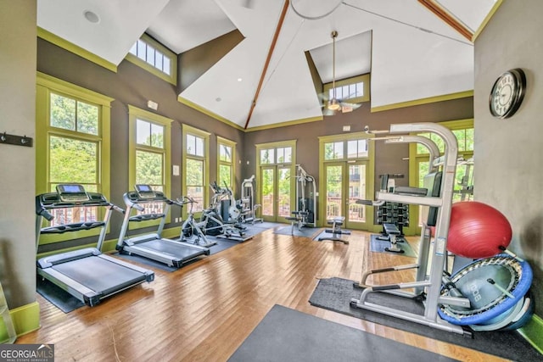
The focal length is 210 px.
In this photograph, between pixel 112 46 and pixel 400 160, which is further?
pixel 400 160

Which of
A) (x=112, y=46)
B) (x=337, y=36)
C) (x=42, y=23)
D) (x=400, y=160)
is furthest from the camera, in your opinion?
(x=400, y=160)

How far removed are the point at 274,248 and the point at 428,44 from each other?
5.56 metres

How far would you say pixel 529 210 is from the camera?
6.75 ft

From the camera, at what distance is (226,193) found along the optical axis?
5.38 m

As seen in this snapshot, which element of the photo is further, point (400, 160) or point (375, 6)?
point (400, 160)

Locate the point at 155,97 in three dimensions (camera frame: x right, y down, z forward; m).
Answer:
(-2.89, -2.10, 5.13)

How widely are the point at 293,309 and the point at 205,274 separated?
1550 millimetres

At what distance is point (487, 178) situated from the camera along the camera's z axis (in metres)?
2.77

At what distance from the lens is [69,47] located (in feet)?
12.0

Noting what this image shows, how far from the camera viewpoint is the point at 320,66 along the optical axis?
6.46 meters

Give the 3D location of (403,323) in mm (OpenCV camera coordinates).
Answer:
(1328, 1435, 2068)

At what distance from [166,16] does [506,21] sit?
577cm

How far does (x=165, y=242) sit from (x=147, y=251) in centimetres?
58

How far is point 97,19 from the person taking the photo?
3.54 metres

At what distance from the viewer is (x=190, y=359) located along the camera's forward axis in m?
1.63

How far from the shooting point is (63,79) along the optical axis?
11.9ft

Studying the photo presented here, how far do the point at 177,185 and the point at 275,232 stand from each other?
10.1 ft

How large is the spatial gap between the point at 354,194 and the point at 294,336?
5377 millimetres

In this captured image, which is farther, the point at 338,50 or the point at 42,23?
the point at 338,50

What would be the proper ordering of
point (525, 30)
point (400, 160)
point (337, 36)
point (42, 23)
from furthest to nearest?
point (400, 160) → point (337, 36) → point (42, 23) → point (525, 30)

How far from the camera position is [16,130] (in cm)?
186

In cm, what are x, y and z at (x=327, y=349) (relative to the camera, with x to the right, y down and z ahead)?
(47, 142, 173)
